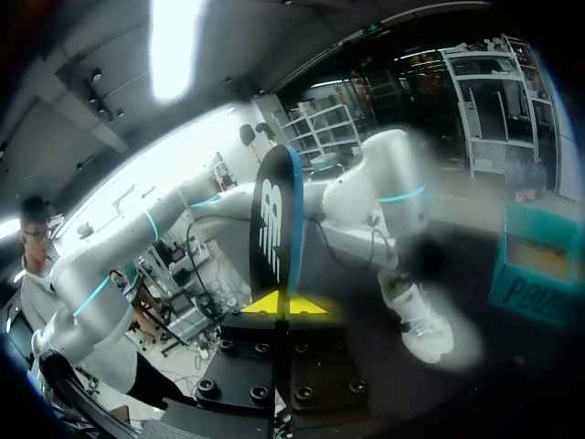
<question>What is the distance between the camera and the point at (184, 144)?</question>
<answer>3.64 meters</answer>
<question>Which has more distance from the camera: the shoe seen at (425, 325) or the point at (186, 139)?</question>
<answer>the point at (186, 139)</answer>
<question>The point at (360, 78) and the shoe seen at (425, 325): distance?</question>
<answer>3.72 meters</answer>
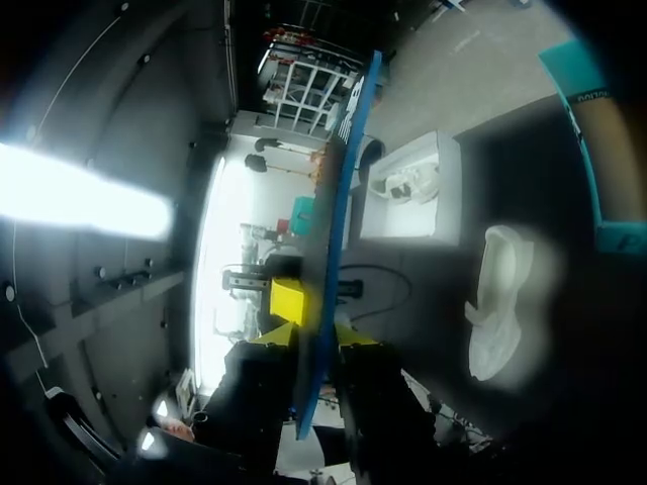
<question>What is the distance between the camera and the point at (149, 293)?</question>
<answer>2.79 meters</answer>
<question>Which has more distance from the camera: the point at (384, 149) or the point at (280, 125)?</question>
<answer>the point at (280, 125)</answer>
<question>The point at (149, 293) and the point at (249, 180): distance?</question>
<answer>3.09 meters</answer>
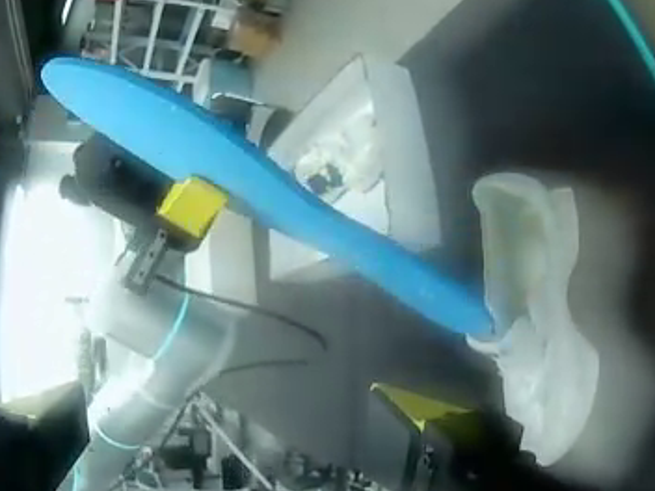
<question>What is the distance between the camera and the point at (445, 71)?</question>
<answer>0.52 meters</answer>
<question>Which has more distance from the camera: the shoe seen at (542, 311) or the point at (21, 84)?</question>
<answer>the point at (21, 84)</answer>
<question>The shoe seen at (542, 311) and the point at (21, 84): distance?</question>
<answer>5.43 meters</answer>
